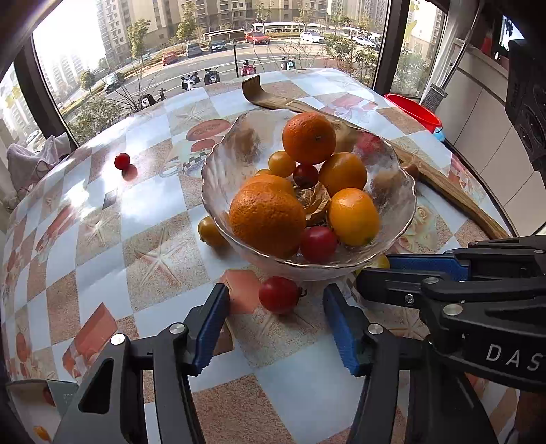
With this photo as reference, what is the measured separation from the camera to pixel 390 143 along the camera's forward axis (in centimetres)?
18.3

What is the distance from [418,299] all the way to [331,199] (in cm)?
7.8

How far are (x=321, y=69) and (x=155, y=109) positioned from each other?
11.92 inches

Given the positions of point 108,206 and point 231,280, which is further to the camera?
point 108,206

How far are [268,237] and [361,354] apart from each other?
0.061 m

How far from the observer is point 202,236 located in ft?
0.424

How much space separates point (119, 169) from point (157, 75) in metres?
3.520

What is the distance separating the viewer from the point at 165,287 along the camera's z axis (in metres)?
0.126

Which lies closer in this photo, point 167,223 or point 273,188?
point 273,188

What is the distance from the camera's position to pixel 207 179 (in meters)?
0.109

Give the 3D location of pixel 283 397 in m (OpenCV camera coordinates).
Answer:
(0.005, 0.093, 0.093)

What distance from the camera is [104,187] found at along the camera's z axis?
176mm

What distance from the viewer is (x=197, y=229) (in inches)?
5.81

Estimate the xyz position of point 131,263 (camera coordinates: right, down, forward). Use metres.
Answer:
(-0.111, 0.023, 0.134)

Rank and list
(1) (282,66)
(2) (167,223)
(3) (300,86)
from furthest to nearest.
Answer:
(1) (282,66)
(3) (300,86)
(2) (167,223)

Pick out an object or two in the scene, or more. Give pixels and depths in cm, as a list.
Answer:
- red cherry tomato (279, 294): 10.8 cm

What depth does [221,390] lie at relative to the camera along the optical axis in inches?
3.73

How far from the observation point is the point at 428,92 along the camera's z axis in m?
0.852
